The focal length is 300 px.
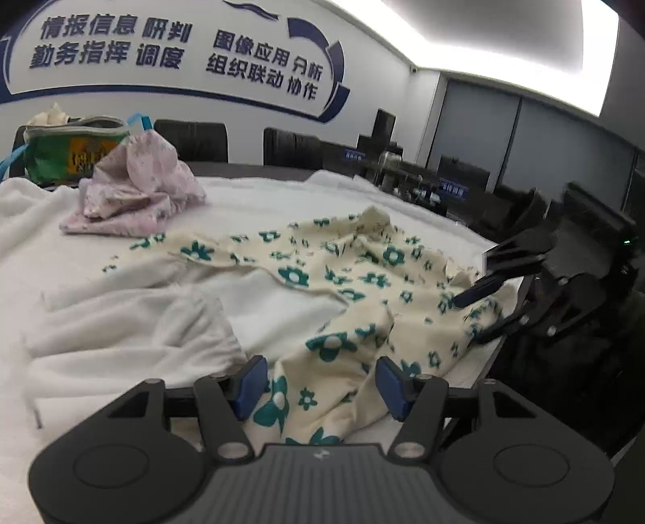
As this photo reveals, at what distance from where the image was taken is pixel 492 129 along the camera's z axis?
3.330m

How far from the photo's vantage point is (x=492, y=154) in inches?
136.07

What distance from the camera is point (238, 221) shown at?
1.400ft

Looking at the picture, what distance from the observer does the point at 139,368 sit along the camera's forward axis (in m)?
0.139

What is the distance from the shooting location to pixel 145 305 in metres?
0.167

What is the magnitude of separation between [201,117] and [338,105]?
1.762 meters

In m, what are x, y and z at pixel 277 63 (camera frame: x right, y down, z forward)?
(-0.469, -2.342, 2.400)

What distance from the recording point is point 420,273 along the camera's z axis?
33.7 cm

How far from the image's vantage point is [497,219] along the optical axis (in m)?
1.008

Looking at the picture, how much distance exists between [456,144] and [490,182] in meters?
0.765

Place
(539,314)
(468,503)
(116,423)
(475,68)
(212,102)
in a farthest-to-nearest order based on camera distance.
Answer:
(475,68) → (212,102) → (539,314) → (116,423) → (468,503)

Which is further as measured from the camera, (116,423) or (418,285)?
(418,285)

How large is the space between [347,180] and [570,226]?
2.457ft

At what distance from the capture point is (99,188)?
29.9 cm

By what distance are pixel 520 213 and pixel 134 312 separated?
1.225 metres

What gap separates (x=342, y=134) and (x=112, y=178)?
3.696 m

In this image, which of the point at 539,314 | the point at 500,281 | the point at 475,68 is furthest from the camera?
the point at 475,68

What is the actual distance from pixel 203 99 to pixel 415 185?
223.2 cm

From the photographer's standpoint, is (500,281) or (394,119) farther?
(394,119)

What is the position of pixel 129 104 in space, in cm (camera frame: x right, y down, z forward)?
(-157.8, -152.7, 170.2)

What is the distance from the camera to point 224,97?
2271 millimetres

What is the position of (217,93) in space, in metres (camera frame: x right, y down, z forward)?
(-0.980, -1.834, 2.199)

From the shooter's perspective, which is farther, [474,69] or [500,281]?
[474,69]
